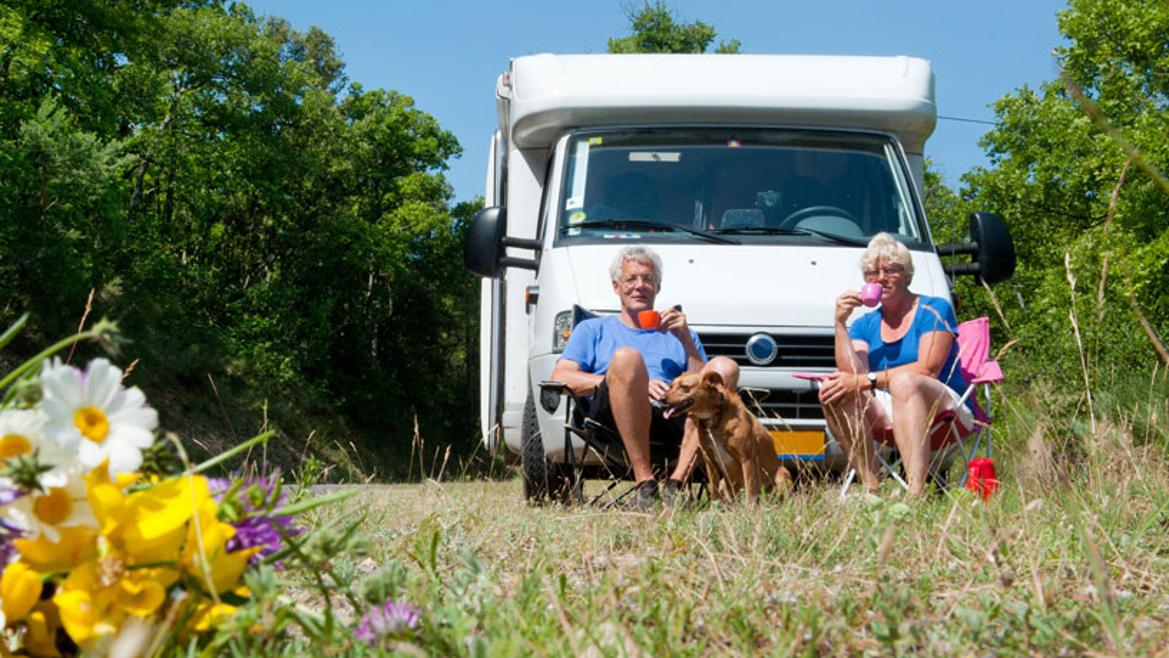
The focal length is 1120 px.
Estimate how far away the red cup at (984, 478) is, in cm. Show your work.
Opposite edges: (982, 457), (982, 498)
Real size: about 16.3 cm
Size in pixels = 498 - 457 = 41 px
Depth = focal length * real size / size in pixels = 1120 * 16.3 / 41 = 445.3 cm
